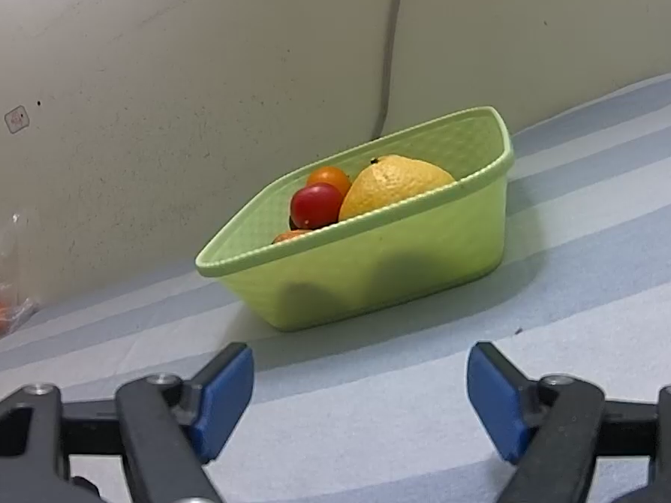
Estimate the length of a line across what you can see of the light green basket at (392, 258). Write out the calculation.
Real span ≈ 14.9 cm
Edges: (217, 280), (507, 181)
Span in pixels = sqrt((507 - 217)^2 + (280 - 181)^2) = 306 px
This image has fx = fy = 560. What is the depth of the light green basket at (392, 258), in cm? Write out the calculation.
Depth = focal length * real span / span in pixels = 560 * 14.9 / 306 = 27.3 cm
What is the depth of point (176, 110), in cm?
52.4
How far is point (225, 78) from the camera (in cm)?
51.0
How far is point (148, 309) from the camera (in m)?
0.432
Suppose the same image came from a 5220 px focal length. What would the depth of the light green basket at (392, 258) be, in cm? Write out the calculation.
Depth = focal length * real span / span in pixels = 5220 * 14.9 / 306 = 254.2 cm
